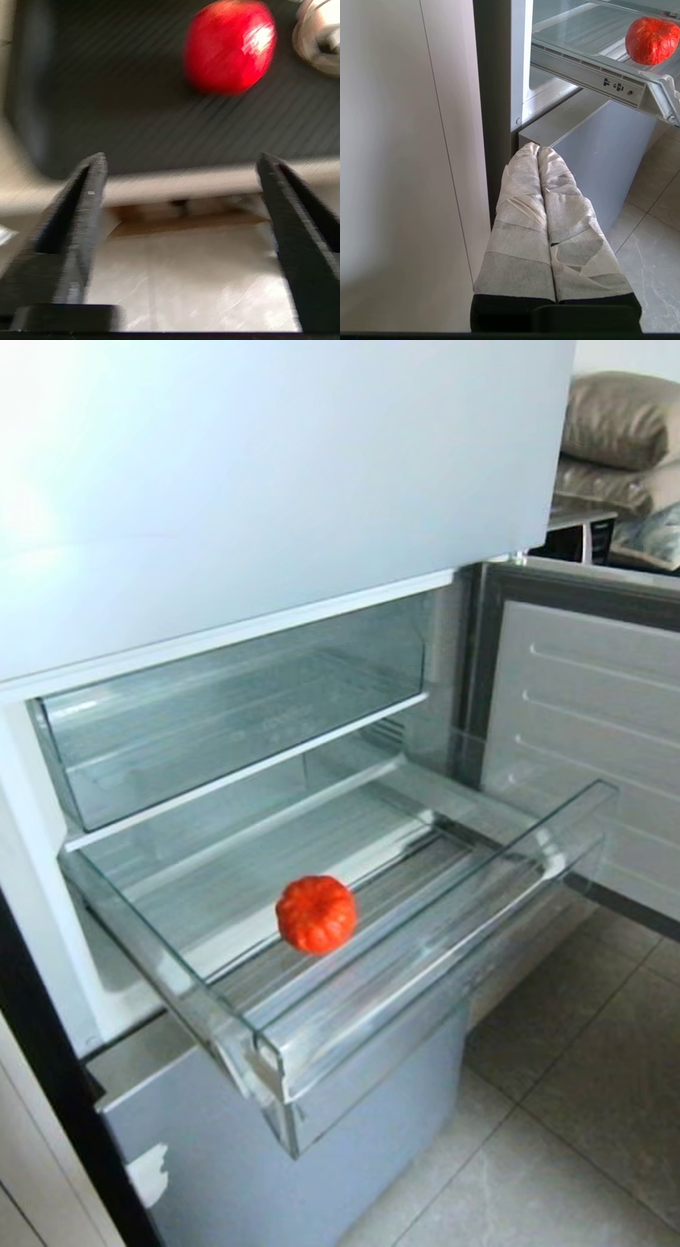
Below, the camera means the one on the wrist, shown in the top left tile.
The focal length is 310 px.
- The glossy red round fruit at (229,45) vs pixel (259,83): is the first one farther from the camera?
- No.
- I'd like the distance from the camera to pixel (298,163).
- 11.6 in.
- Give me the depth of pixel (266,37).
- 11.0 in.
- distance from camera to pixel (25,196)?
- 11.6 in.
- Say the depth of pixel (50,191).
- 11.7 in.
- Camera-to-pixel (216,61) range?
- 11.2 in.
